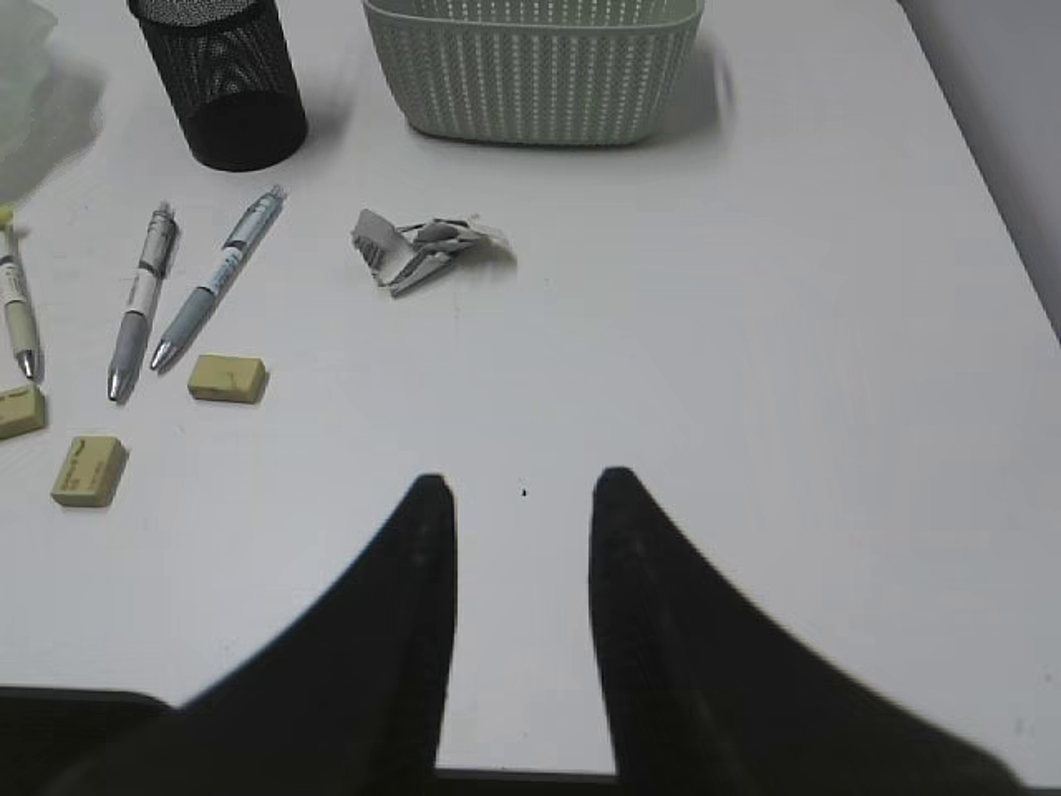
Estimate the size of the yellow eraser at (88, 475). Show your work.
Real span ≈ 3.3 cm
Opposite edges: (78, 507), (102, 436)
Span in pixels = sqrt((102 - 78)^2 + (507 - 436)^2) = 75 px
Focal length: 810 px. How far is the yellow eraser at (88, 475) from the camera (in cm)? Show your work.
Distance = focal length * real span / span in pixels = 810 * 3.3 / 75 = 35.6 cm
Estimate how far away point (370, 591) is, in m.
0.09
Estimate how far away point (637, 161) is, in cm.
52.1
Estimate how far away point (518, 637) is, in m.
0.33
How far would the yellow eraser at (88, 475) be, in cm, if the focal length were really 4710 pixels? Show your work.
Distance = focal length * real span / span in pixels = 4710 * 3.3 / 75 = 207.2 cm
